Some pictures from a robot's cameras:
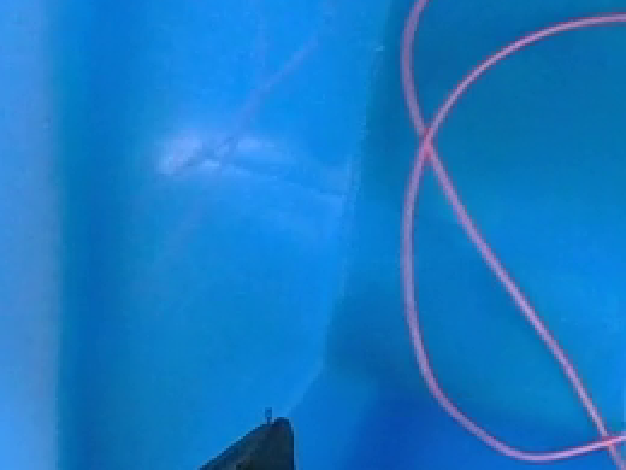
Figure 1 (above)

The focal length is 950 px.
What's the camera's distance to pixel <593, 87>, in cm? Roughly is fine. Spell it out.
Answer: eighteen centimetres
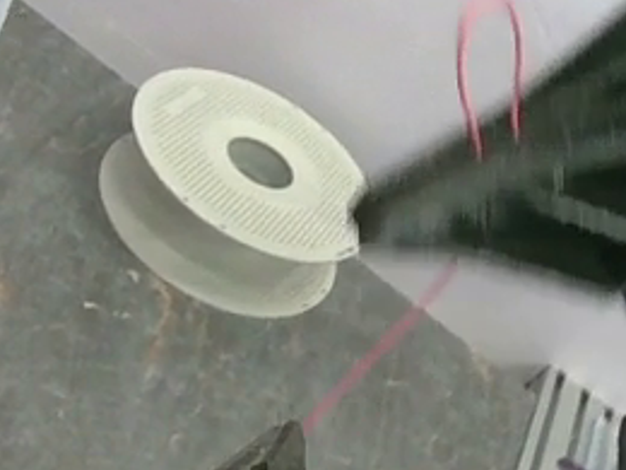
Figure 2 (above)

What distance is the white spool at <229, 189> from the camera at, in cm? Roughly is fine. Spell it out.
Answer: seventy centimetres
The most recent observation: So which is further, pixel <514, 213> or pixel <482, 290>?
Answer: pixel <482, 290>
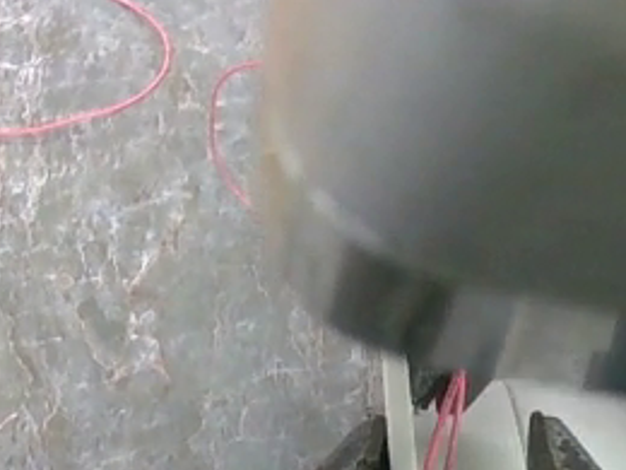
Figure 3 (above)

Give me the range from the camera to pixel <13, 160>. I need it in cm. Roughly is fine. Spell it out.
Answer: forty-two centimetres
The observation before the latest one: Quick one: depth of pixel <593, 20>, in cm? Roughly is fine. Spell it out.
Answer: seventy-two centimetres
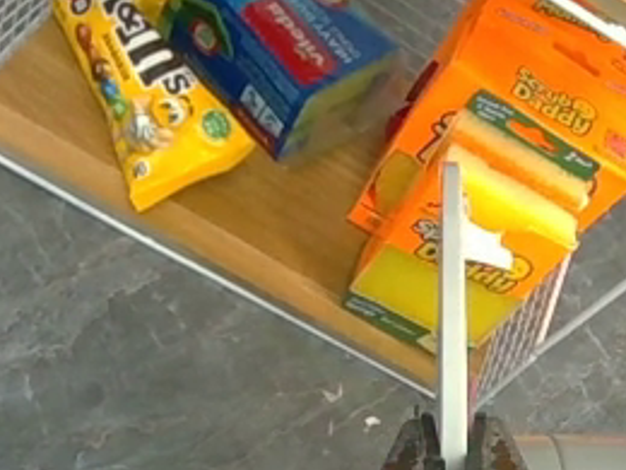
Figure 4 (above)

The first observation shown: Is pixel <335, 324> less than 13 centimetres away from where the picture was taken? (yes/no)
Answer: no
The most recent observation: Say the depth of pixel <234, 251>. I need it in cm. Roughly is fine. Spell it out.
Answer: fifty centimetres
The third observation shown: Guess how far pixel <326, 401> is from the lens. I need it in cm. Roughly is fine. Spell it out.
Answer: thirty-four centimetres
